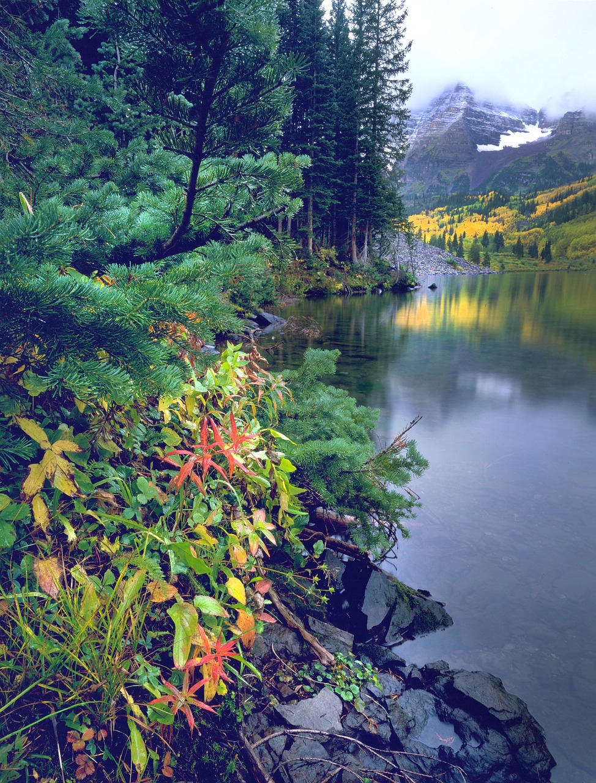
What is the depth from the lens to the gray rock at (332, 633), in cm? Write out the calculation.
Edge pixels: (305, 625), (353, 646)
Actual span parallel to the image plane: about 29.9 cm
Span in pixels = sqrt((353 - 305)^2 + (646 - 625)^2) = 52 px
Focal length: about 470 px
Distance = focal length * actual span / span in pixels = 470 * 29.9 / 52 = 270.2 cm
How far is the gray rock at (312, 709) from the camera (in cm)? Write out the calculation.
Edge pixels: (273, 707), (342, 709)
Actual span parallel to the image plane: about 31.6 cm
Span in pixels = sqrt((342 - 273)^2 + (709 - 707)^2) = 69 px
Distance = focal length * actual span / span in pixels = 470 * 31.6 / 69 = 215.2 cm
